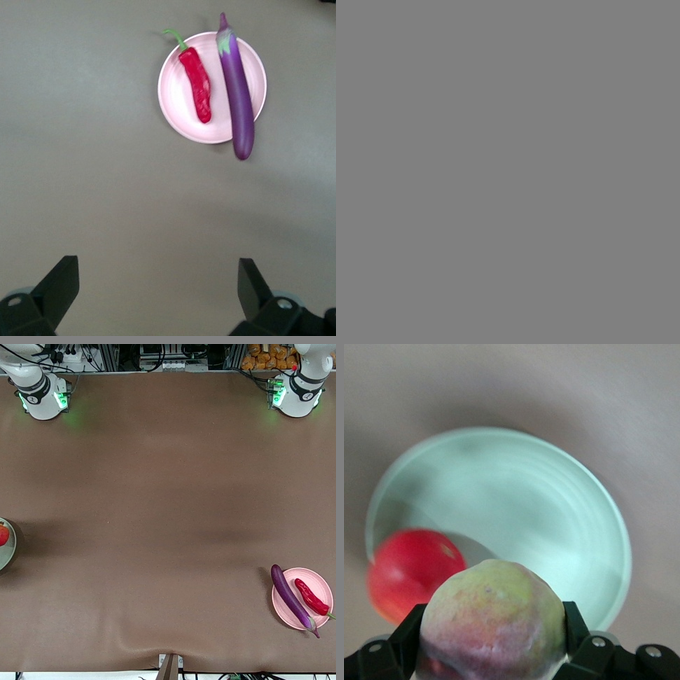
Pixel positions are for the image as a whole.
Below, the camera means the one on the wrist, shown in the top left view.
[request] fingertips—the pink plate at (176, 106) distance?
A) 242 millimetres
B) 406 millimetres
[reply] B)
